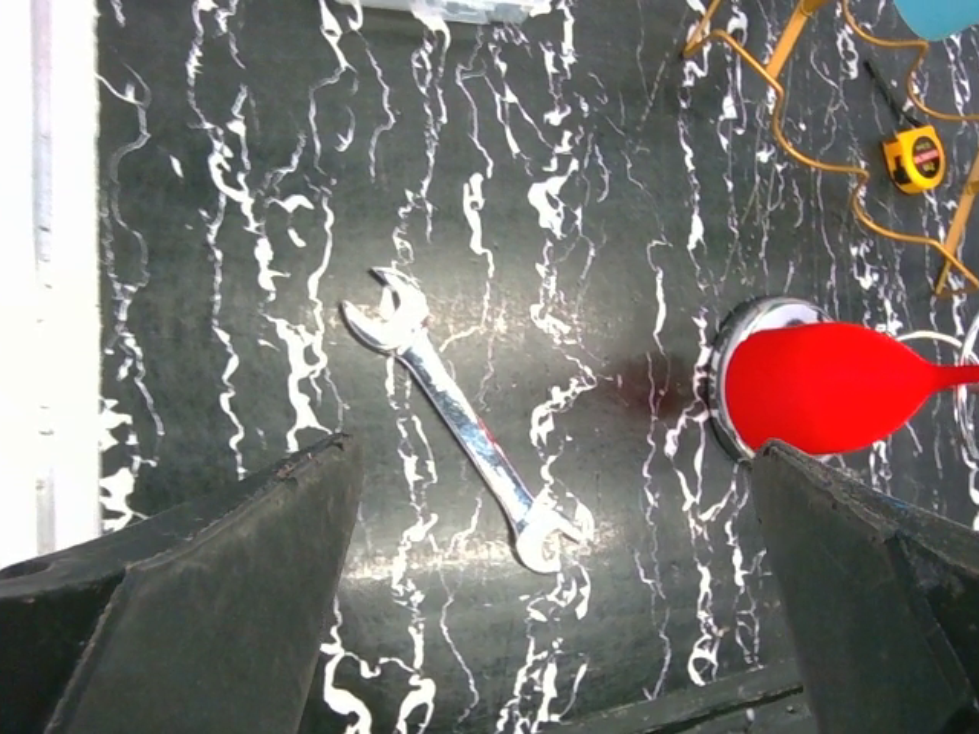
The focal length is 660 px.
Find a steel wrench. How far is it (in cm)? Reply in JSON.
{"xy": [393, 335], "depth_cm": 39.9}
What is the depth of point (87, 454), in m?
0.335
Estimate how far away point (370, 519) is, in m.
0.394
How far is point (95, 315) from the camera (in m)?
0.337
